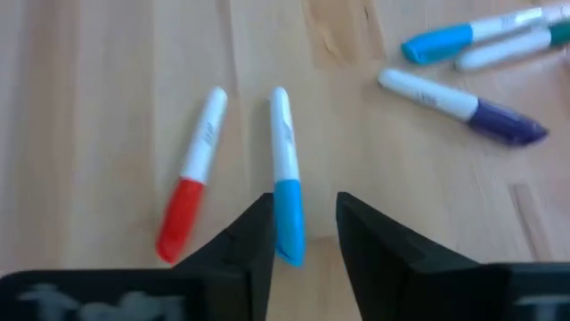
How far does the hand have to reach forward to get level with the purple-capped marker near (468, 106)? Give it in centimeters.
5.1 cm
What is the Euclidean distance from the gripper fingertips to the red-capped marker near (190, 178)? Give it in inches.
2.5 in
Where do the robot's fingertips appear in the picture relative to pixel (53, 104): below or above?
below
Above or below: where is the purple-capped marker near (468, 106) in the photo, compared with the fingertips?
above
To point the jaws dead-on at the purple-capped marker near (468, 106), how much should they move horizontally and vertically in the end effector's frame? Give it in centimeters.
right by 8.4 cm, up by 2.9 cm
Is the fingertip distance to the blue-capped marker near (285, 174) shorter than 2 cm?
no
